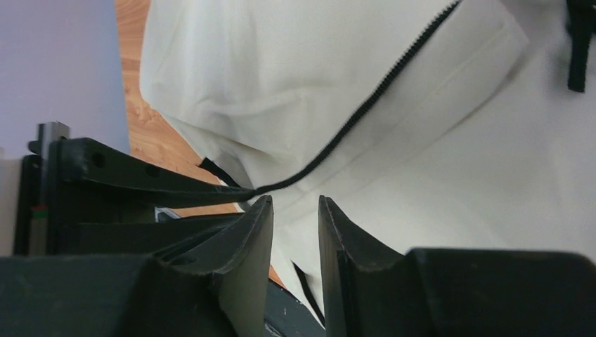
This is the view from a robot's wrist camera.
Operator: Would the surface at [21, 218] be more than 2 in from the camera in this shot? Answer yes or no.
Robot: yes
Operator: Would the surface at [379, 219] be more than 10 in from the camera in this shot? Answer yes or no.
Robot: no
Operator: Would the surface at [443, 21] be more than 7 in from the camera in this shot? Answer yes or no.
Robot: no
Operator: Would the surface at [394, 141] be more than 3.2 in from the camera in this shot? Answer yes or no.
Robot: yes
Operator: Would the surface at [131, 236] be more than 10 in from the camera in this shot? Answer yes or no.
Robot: no
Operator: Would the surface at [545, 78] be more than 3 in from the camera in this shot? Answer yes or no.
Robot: yes
